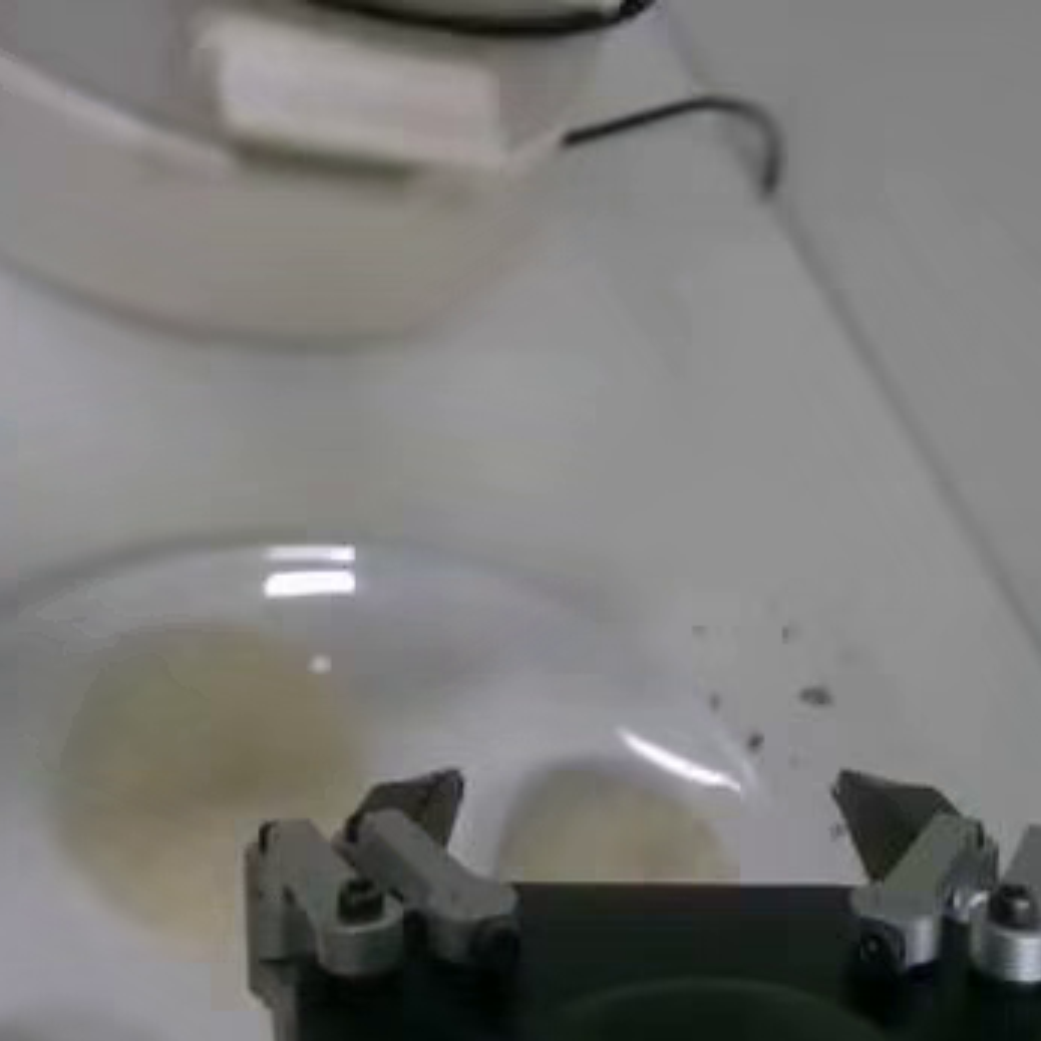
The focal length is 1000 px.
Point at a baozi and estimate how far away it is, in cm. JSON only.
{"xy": [603, 828], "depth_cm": 33.0}
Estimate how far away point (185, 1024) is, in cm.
25.4
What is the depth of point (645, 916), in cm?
15.7
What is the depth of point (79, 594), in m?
0.304
